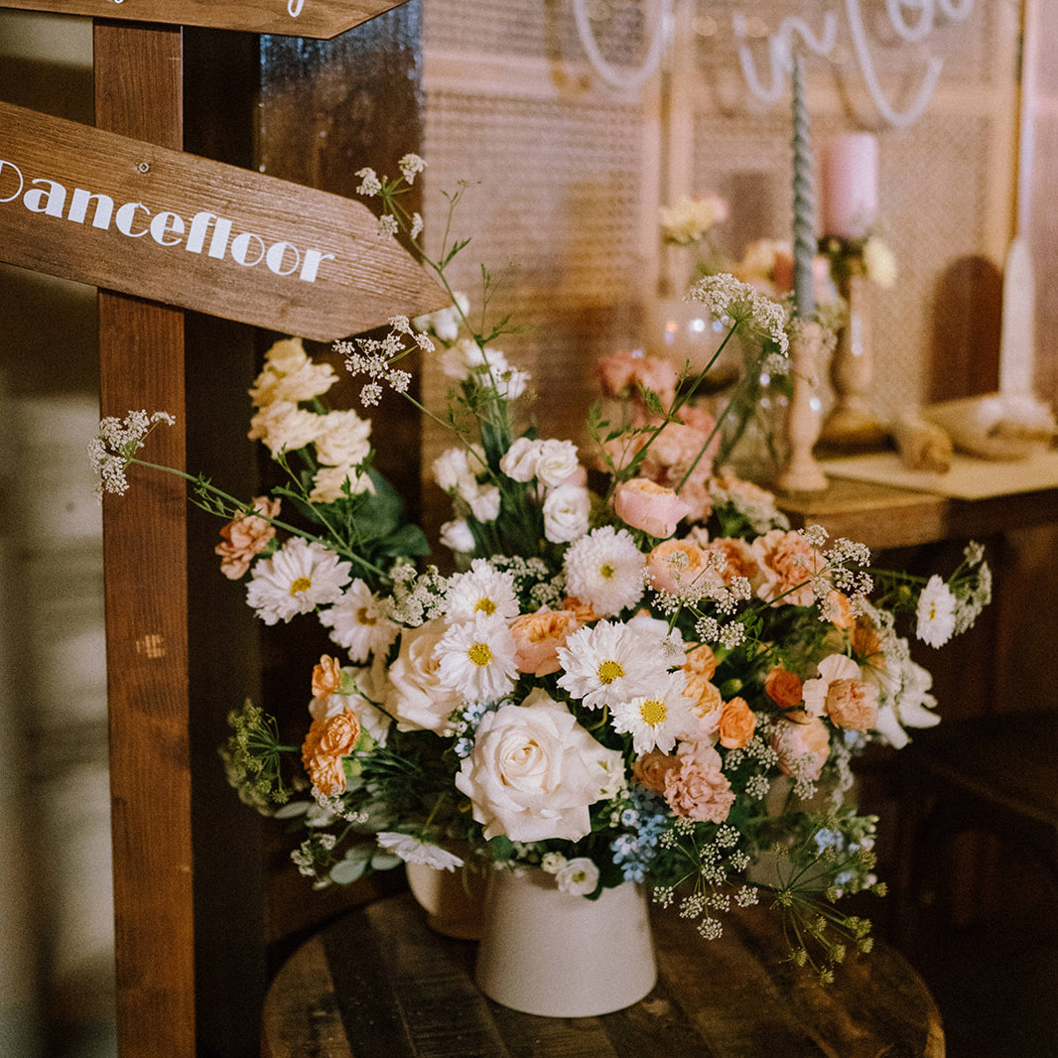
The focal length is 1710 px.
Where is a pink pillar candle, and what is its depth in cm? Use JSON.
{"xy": [849, 185], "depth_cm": 167.0}
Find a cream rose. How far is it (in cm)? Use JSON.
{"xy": [536, 771], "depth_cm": 104.5}
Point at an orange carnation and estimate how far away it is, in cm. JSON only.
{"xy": [330, 750], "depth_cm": 109.3}
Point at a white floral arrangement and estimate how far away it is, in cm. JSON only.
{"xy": [568, 634], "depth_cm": 107.1}
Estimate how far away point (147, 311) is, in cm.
115.5
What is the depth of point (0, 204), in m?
1.118
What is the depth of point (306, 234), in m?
1.161
